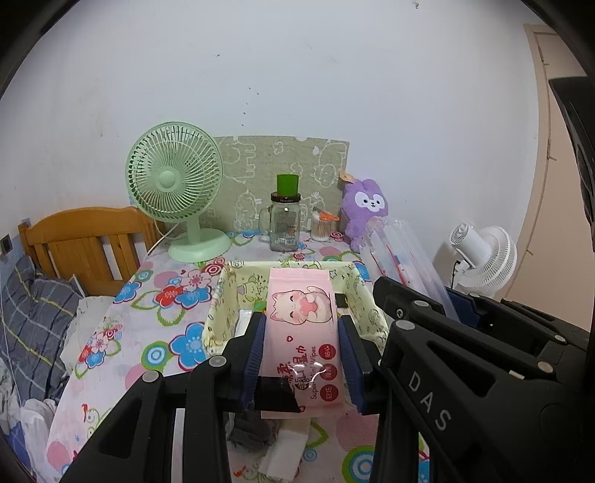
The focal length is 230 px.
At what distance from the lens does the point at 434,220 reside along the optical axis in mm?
744

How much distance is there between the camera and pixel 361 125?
0.564 meters

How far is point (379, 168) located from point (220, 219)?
0.509 meters

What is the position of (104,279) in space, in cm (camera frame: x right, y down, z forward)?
(-77.1, 7.6, 65.5)

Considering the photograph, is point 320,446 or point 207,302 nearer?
point 320,446

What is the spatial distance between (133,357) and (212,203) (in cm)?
49.0

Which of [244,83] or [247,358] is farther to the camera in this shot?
[244,83]

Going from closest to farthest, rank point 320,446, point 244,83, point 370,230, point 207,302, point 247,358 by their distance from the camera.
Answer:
point 247,358, point 370,230, point 320,446, point 207,302, point 244,83

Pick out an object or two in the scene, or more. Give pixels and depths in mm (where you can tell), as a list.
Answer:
- yellow fabric basket [219,308]: 255 mm
- wooden headboard [86,242]
- cotton-swab pot [321,230]: 627 mm
- green fan [175,186]: 373 mm

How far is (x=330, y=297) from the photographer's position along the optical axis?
0.132 metres

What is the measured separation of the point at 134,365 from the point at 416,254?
37.2 centimetres

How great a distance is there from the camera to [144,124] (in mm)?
464

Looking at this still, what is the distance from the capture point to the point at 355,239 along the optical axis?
586 millimetres

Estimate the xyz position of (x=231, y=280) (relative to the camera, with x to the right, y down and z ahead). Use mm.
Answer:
(-99, 29, 319)

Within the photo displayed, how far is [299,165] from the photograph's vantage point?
23.95 inches

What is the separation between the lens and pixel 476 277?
62.5cm

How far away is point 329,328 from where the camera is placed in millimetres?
117

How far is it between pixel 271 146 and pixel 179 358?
1.801 feet
